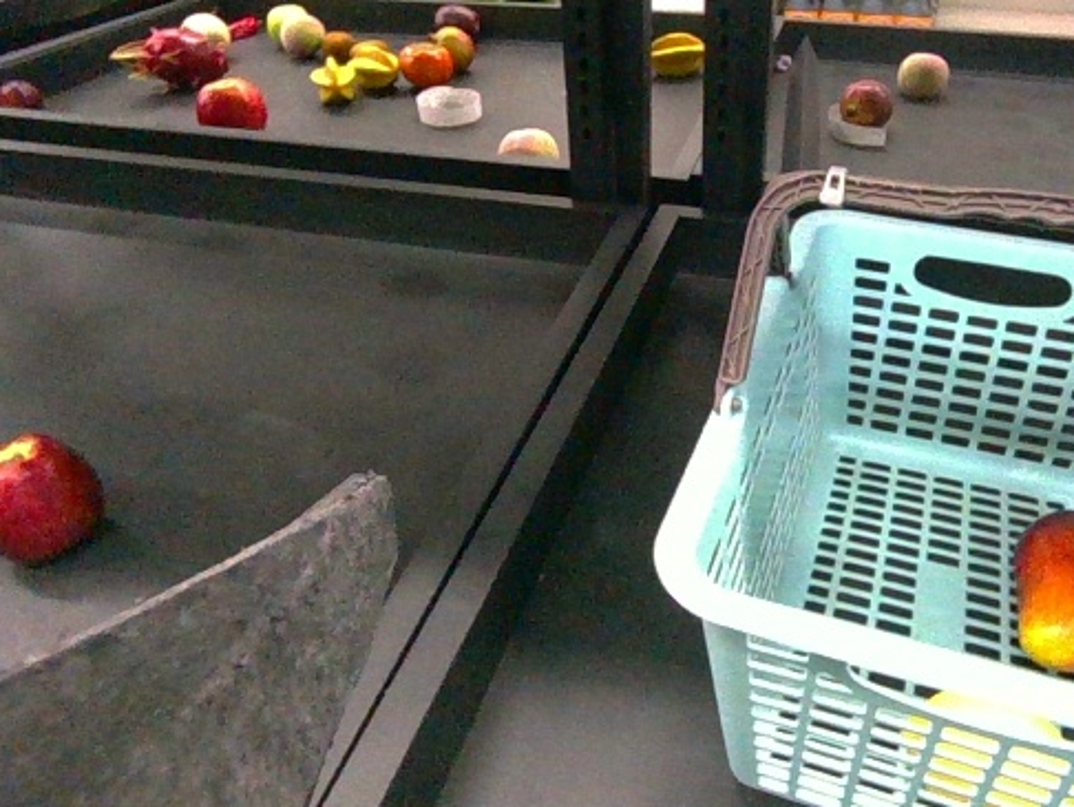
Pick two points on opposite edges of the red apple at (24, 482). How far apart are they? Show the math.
Real span ≈ 8.9 cm
Opposite edges: (2, 443), (64, 553)
Span in pixels = √((64 − 2)² + (553 − 443)²) = 126 px
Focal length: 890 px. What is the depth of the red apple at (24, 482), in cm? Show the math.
Depth = focal length × real span ÷ span in pixels = 890 × 8.9 ÷ 126 = 62.9 cm
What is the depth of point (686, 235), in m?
0.972
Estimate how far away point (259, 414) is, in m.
0.776
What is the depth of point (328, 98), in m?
1.445
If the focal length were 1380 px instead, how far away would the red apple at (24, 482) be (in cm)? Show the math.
Depth = focal length × real span ÷ span in pixels = 1380 × 8.9 ÷ 126 = 97.5 cm
